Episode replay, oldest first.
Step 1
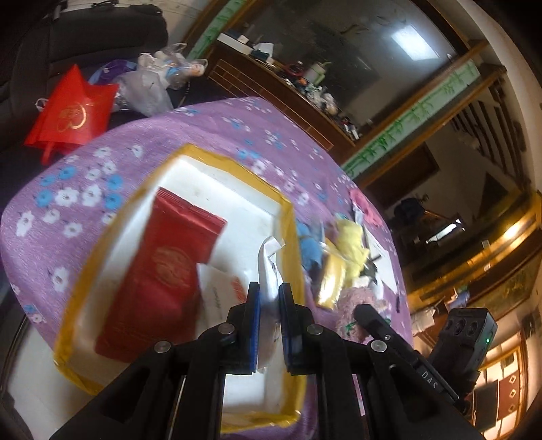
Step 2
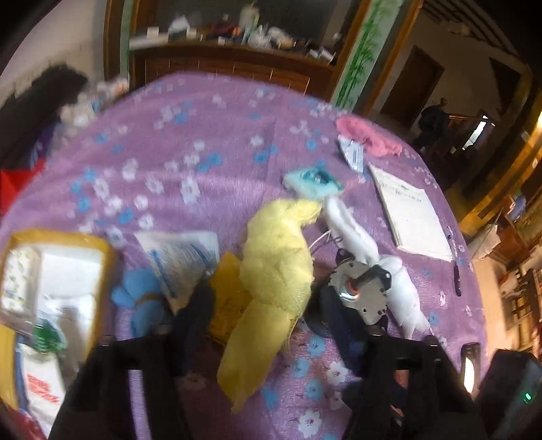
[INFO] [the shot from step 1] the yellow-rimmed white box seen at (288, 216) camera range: 31.5 centimeters.
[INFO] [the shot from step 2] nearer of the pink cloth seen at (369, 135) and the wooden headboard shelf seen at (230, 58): The pink cloth.
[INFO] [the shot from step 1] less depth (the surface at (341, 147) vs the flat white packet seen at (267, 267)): The flat white packet seen at (267, 267).
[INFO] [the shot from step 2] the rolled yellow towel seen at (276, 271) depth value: 12.6 centimeters.
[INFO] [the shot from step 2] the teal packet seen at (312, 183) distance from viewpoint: 25.4 centimeters.
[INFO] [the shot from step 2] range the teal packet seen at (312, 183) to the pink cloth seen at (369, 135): 31.3 centimeters.
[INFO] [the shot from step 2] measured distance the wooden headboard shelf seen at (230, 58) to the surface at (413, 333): 124.3 centimeters.
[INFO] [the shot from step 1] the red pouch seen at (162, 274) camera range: 15.2 centimeters.
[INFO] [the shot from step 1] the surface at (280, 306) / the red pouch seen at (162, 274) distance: 10.2 centimeters.
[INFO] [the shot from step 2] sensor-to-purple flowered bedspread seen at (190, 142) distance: 28.5 centimeters.
